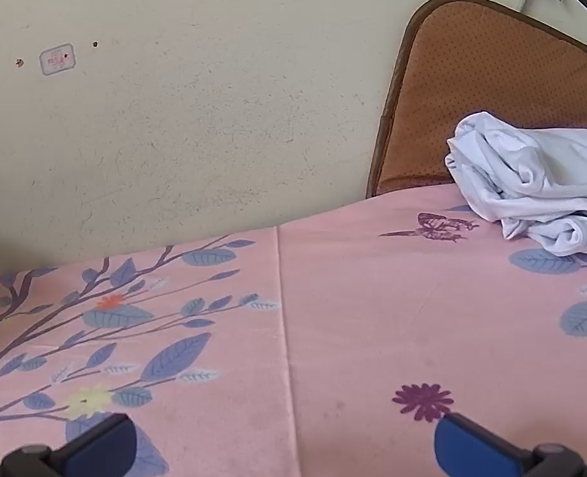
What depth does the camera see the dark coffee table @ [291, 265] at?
I'd need a view that shows the dark coffee table, and this one doesn't.
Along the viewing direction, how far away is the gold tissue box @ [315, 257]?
I can't answer that: there isn't a gold tissue box in the photo.
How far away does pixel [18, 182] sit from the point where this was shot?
It's roughly 16.0 inches from the lens.
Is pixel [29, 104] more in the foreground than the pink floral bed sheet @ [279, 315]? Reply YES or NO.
NO
